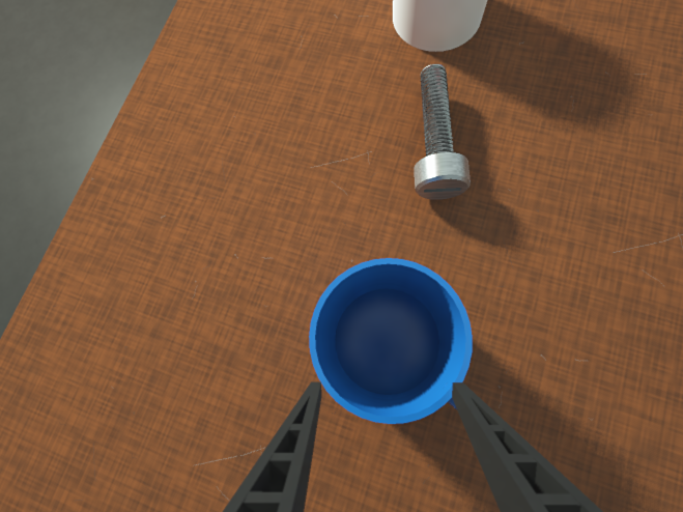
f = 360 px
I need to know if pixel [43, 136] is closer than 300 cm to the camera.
yes

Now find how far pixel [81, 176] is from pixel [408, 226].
136.3 cm

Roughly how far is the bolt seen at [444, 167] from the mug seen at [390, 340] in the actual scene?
12.2 cm

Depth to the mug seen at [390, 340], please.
24.6 cm

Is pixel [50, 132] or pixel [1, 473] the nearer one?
pixel [1, 473]

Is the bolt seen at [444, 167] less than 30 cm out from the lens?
yes

